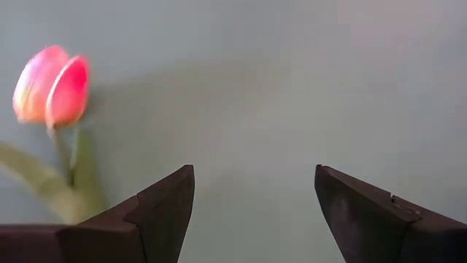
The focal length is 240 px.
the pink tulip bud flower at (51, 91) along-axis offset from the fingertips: 0.038 metres
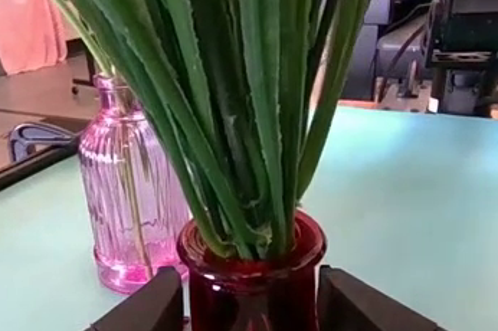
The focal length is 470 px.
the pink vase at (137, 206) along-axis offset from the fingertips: 0.147 metres
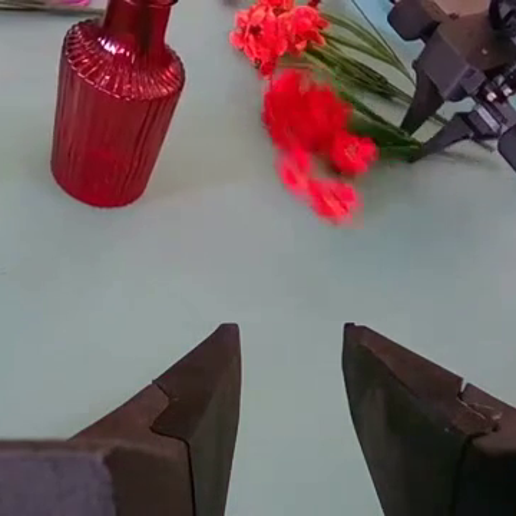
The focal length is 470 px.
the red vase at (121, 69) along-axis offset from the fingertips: 0.133 metres
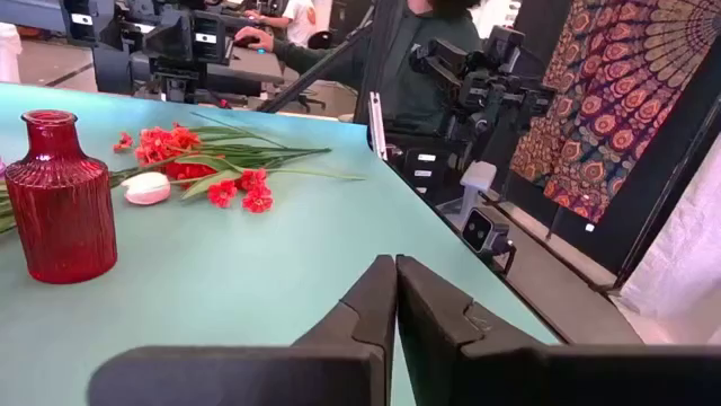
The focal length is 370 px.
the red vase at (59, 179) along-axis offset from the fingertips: 0.147 metres
